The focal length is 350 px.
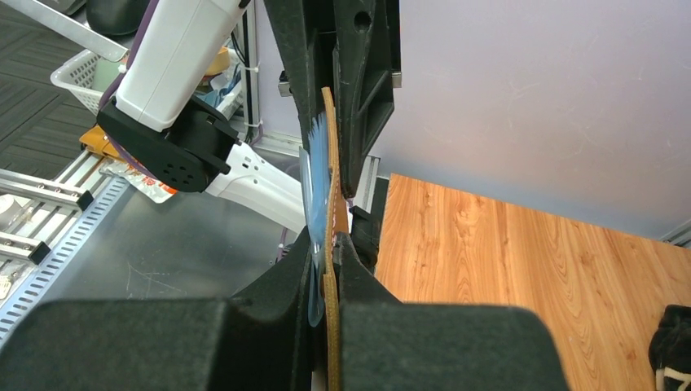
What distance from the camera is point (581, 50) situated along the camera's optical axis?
55.8cm

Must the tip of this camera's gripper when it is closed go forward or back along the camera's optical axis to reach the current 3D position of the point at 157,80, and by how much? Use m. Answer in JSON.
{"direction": "forward", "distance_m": 0.163}

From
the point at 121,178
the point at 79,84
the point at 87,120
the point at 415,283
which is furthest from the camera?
the point at 87,120

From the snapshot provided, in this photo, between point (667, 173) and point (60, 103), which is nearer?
point (667, 173)

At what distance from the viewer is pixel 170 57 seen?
0.294 metres

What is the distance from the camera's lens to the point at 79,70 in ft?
2.374

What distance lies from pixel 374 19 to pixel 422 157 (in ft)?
2.070

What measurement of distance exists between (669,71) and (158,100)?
74.0 cm

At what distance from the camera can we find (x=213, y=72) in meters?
0.767

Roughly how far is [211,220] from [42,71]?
7.232 feet

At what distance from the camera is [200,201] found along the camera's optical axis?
26.17 inches

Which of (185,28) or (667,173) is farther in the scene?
(667,173)

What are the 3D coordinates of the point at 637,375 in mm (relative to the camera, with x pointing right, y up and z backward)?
(489, -301, -577)

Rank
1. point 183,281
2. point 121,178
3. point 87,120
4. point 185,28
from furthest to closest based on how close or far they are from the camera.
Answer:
point 87,120, point 121,178, point 183,281, point 185,28

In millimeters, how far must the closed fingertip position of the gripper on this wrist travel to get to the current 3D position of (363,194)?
596

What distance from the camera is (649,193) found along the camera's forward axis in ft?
2.403

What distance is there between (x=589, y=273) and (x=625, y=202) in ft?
0.663

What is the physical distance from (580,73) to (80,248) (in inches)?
34.76

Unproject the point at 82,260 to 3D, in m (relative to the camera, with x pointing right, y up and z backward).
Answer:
(-0.419, -0.108, -0.561)

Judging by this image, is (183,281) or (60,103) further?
(60,103)

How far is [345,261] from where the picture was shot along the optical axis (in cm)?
10.7

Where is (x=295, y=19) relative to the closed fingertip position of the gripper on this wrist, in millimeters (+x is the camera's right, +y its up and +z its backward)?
(-16, 101, -14)

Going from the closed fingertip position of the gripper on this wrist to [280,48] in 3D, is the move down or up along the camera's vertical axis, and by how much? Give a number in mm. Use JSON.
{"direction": "up", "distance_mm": 90}

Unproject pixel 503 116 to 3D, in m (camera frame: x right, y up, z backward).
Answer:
(0.310, 0.147, -0.671)

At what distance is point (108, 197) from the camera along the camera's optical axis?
64.0 centimetres

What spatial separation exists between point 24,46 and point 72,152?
42.42 inches

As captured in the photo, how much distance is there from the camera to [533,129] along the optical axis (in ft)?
2.230
